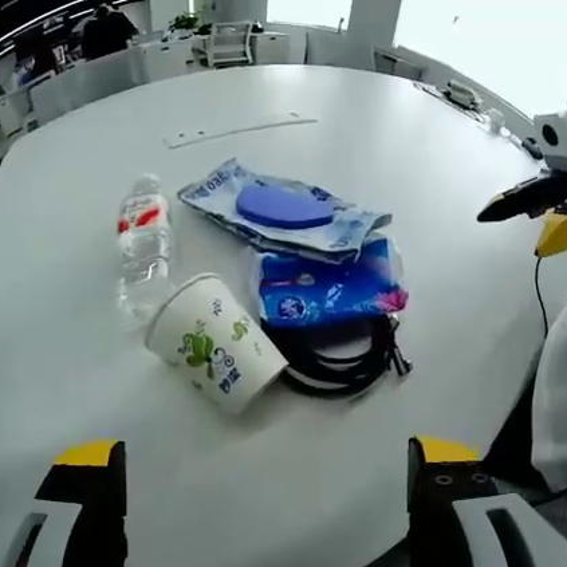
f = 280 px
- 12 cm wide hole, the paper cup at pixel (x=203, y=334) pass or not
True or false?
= True
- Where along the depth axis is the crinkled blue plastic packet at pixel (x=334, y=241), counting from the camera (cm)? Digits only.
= 22.2
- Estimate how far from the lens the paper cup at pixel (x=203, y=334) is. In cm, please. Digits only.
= 17.1
